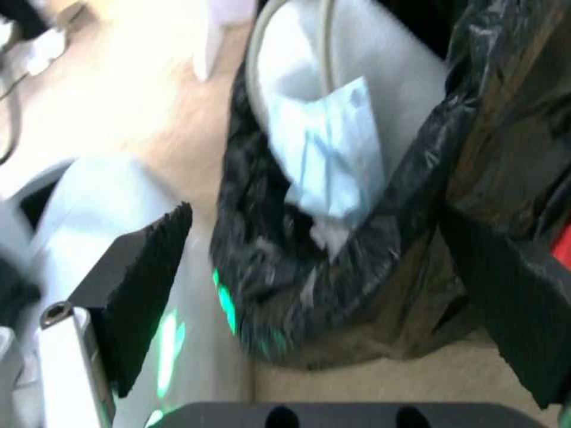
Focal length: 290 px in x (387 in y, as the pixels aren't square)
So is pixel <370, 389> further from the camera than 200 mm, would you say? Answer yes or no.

Yes

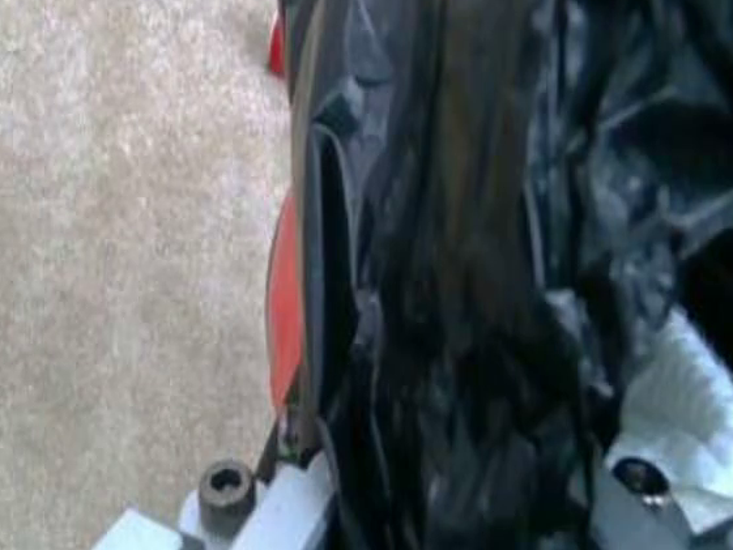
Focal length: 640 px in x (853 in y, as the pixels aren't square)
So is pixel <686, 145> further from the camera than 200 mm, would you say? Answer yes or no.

No

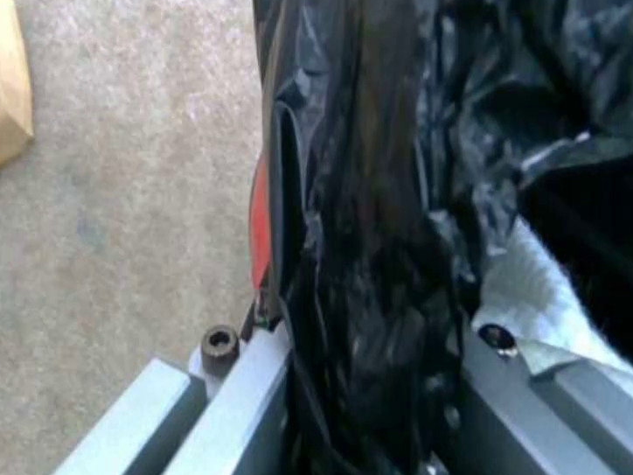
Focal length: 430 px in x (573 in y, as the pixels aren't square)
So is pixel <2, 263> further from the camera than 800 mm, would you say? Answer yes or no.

No

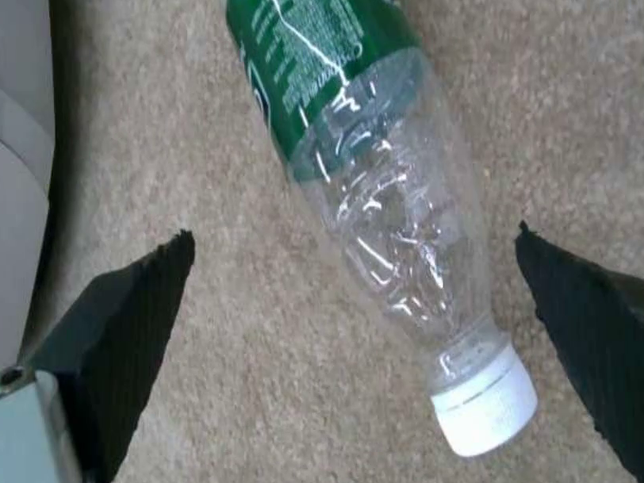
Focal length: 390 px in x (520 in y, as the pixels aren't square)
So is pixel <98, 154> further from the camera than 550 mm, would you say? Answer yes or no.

No

